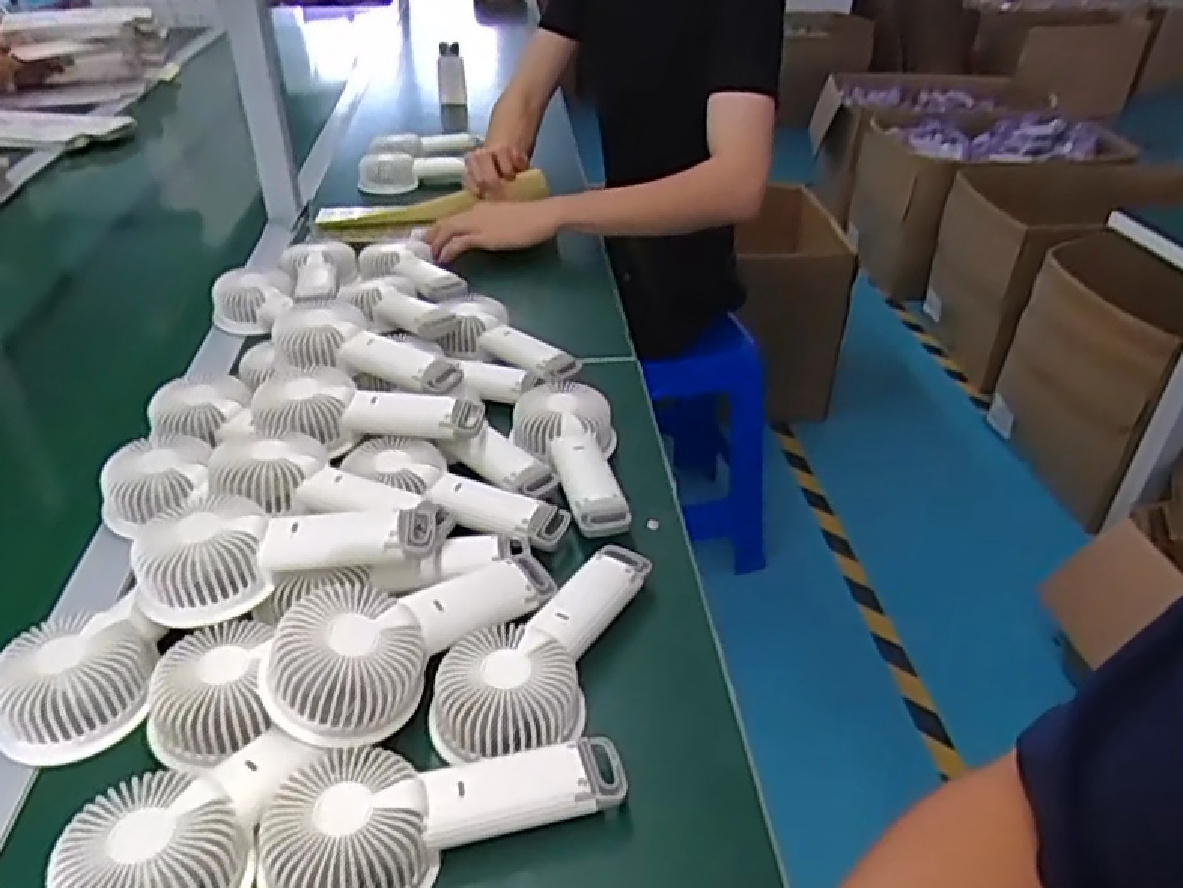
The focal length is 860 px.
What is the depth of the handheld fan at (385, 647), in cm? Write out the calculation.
Opposite edges: (310, 744), (528, 553)
Physical size ≈ 16.9 cm
Size in pixels = √((528 − 310)² + (744 − 553)²) = 290 px
Distance from the camera = focal length × physical size ÷ size in pixels = 860 × 16.9 ÷ 290 = 50.1 cm
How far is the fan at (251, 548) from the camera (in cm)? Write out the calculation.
Opposite edges: (138, 607), (430, 510)
Physical size ≈ 19.7 cm
Size in pixels = √((430 − 138)² + (607 − 510)²) = 308 px
Distance from the camera = focal length × physical size ÷ size in pixels = 860 × 19.7 ÷ 308 = 55.0 cm
